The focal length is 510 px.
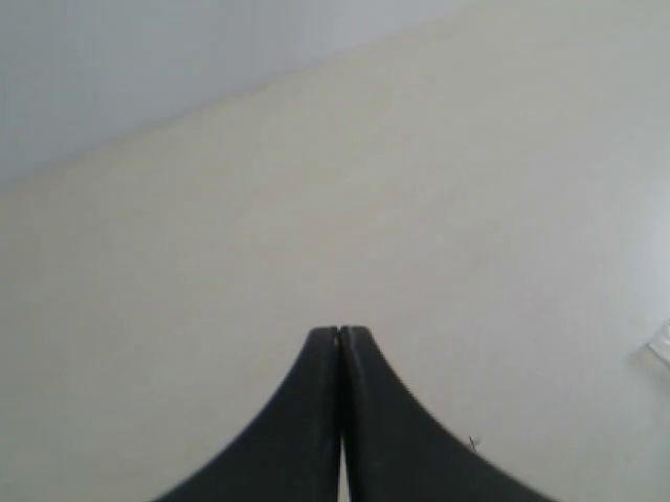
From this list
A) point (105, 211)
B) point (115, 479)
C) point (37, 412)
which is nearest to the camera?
point (115, 479)

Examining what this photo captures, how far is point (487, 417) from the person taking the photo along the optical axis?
0.306 metres

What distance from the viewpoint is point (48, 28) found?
1.283 ft

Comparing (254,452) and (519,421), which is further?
(519,421)

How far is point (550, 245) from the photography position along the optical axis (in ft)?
1.285

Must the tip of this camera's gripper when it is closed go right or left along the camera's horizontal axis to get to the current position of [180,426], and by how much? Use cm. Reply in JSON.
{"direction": "left", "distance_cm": 9.2}

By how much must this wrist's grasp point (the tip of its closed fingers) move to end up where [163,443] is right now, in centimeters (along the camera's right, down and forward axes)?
(-10.0, 9.3, 18.1)

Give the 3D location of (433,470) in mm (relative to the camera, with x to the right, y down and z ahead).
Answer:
(12, 30, 64)

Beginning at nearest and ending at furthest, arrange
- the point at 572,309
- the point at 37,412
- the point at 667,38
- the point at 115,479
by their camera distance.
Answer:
the point at 115,479 → the point at 37,412 → the point at 572,309 → the point at 667,38

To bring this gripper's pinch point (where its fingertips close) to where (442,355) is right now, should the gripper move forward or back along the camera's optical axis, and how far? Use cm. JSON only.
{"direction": "forward", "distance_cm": 21.3}

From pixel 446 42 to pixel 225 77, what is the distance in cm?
26.1

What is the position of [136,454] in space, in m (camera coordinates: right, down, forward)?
(-0.112, 0.130, 0.298)

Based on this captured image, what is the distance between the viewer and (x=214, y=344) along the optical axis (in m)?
0.342

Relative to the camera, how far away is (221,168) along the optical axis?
0.455 m

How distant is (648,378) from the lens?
1.046ft

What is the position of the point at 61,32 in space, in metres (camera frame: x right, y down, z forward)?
(-0.208, -0.149, 0.398)

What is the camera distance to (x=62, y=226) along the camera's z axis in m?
0.412

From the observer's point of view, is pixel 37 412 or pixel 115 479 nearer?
pixel 115 479

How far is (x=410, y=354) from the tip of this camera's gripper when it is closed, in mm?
225

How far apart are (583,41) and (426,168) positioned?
0.297 meters

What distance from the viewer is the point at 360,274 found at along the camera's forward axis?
1.235 ft

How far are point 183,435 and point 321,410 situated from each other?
25.6cm

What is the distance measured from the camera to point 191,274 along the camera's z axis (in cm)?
37.9

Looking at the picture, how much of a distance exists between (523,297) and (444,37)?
1.196 ft

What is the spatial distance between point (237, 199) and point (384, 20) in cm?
29.5

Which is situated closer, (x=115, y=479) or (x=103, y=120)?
(x=115, y=479)

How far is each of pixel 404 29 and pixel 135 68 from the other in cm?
31.7
